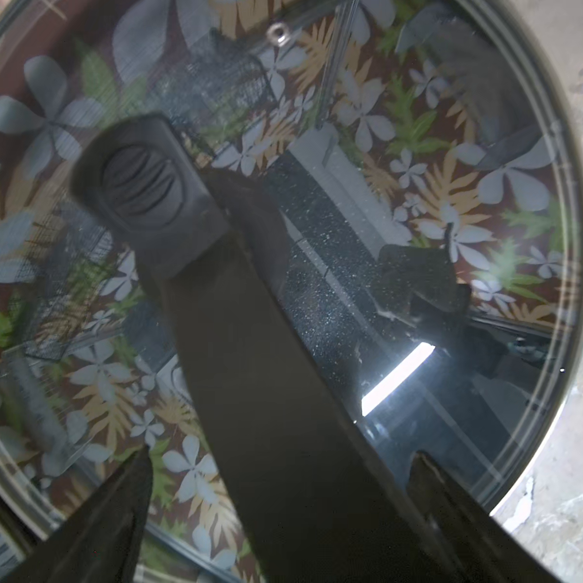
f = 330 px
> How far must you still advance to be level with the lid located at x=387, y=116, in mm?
Around 178 mm to go.
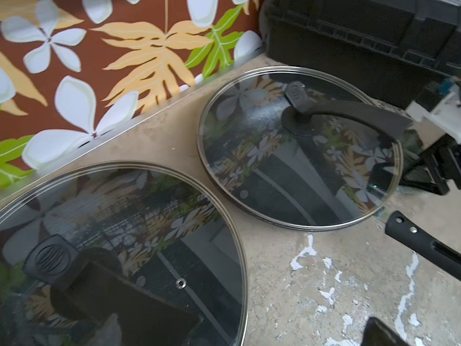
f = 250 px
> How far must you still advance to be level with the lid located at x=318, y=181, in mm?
Around 235 mm to go.
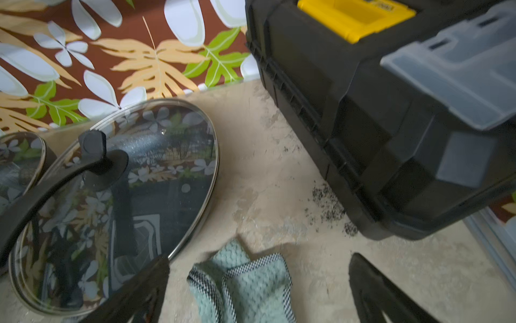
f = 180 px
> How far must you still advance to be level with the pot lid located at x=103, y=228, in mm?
Around 110 mm to go.
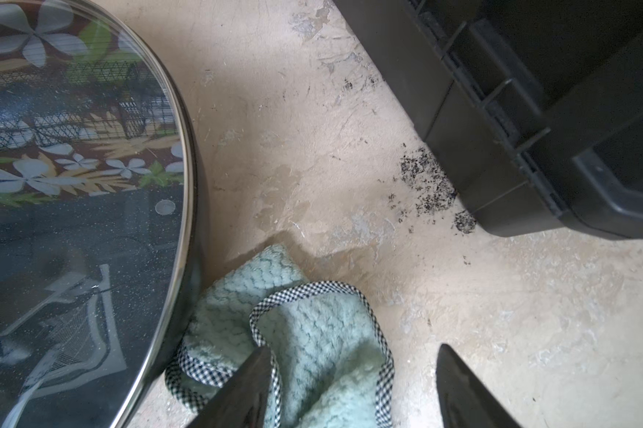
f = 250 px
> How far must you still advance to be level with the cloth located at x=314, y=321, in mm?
Around 59 mm to go.
